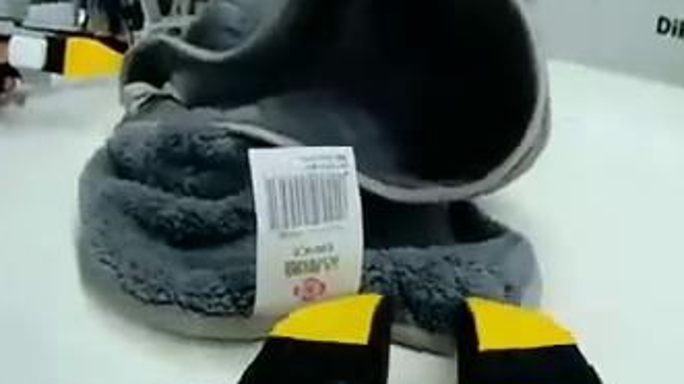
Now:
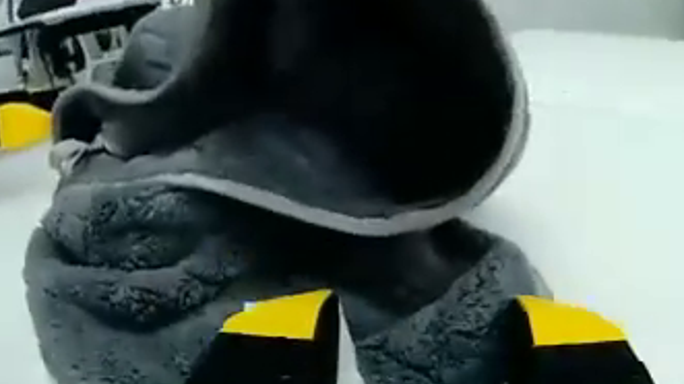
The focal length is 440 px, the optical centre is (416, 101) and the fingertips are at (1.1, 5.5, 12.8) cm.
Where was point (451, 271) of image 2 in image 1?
[458, 244]
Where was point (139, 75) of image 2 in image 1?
[211, 37]
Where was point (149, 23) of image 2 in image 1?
out of view
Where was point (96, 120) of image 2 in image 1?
[166, 70]
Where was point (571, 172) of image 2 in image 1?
[589, 188]
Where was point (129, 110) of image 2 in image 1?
[199, 66]
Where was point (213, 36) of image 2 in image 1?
[289, 14]
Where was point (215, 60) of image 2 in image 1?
[287, 36]
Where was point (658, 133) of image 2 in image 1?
[680, 170]
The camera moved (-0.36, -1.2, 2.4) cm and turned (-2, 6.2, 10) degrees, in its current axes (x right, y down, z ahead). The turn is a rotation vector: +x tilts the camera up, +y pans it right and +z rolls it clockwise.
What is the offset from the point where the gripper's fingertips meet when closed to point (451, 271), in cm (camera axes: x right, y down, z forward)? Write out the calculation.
Same point in image 1: (458, 244)
Lens distortion: too large to triangulate
Depth ≈ 13.1 cm
Right of the camera ≈ 1.1 cm
Down from the camera ≈ 5.4 cm
Offset = (right, down, depth) − fingertips = (1.1, 5.4, 13.1) − (1.1, 5.5, 12.8) = (0.0, -0.1, 0.3) cm
Would the fingertips close on that exact spot? yes
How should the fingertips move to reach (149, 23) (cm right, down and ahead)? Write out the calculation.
Same point in image 1: out of view, so can't triangulate
Depth ≈ 22.1 cm
Right of the camera ≈ -15.7 cm
Down from the camera ≈ -4.6 cm
Offset = (right, down, depth) − fingertips = (-15.7, -4.6, 22.1) − (1.1, 5.5, 12.8) = (-16.8, -10.1, 9.3) cm
Would the fingertips close on that exact spot? no
